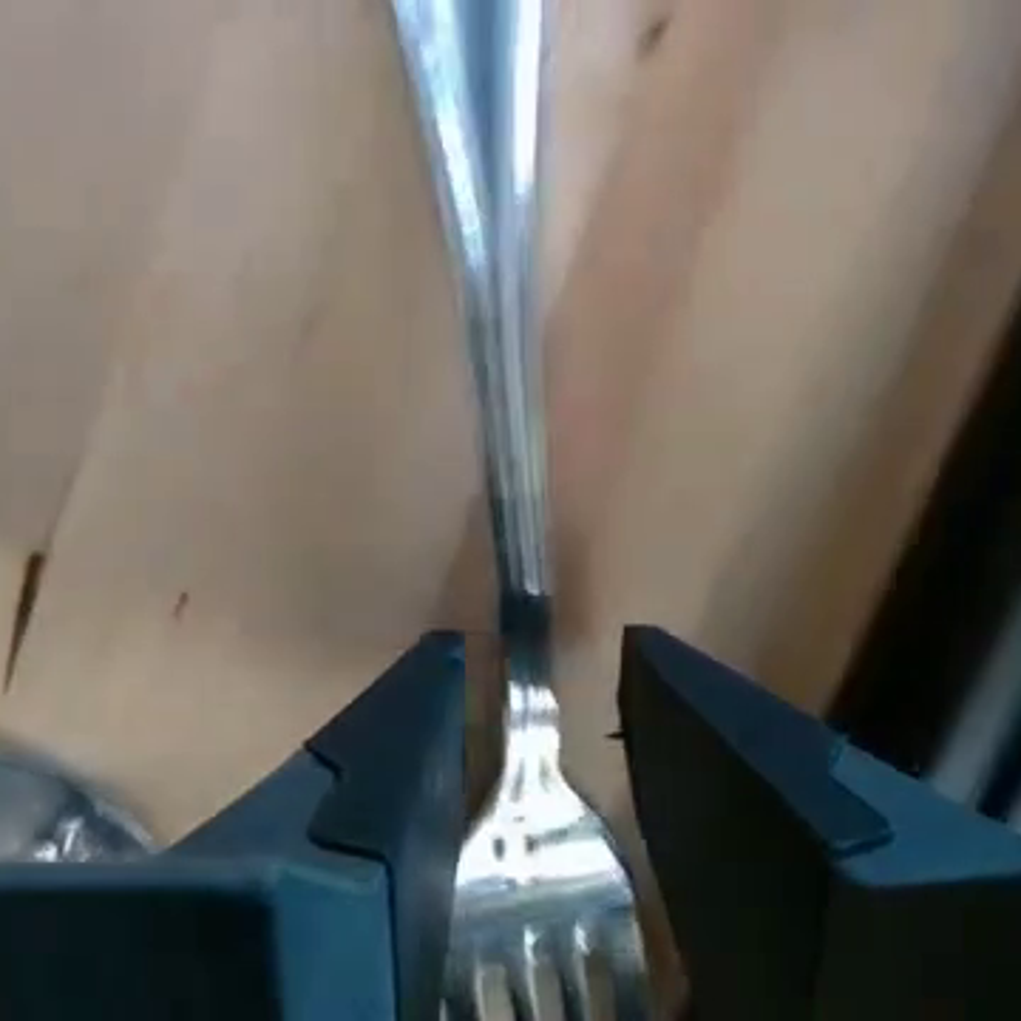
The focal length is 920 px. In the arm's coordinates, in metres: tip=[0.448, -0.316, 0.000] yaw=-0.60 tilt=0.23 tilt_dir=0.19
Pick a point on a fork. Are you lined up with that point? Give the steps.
Fork: pixel (509, 426)
Going straight down, the gripper lands at: (552, 670)
Offset right in the picture ≈ -0.005 m
Offset up in the picture ≈ 0.029 m
Picture right, in the arm's axes = (cos(yaw), sin(yaw)) = (cos(-0.60), sin(-0.60)) = (0.825, -0.565)
Picture up, in the arm's axes = (-sin(yaw), cos(yaw)) = (0.565, 0.825)
Move = offset right × picture right + offset up × picture up = -0.005 × (0.825, -0.565) + 0.029 × (0.565, 0.825) = (0.012, 0.027) m
Goal = tip + move = (0.448, -0.316) + (0.012, 0.027) = (0.460, -0.289) m
Distance to move = √(0.012² + 0.027²) = 0.030 m
Lined up (within 0.02 m)? 0.030 ≥ 0.02, so no
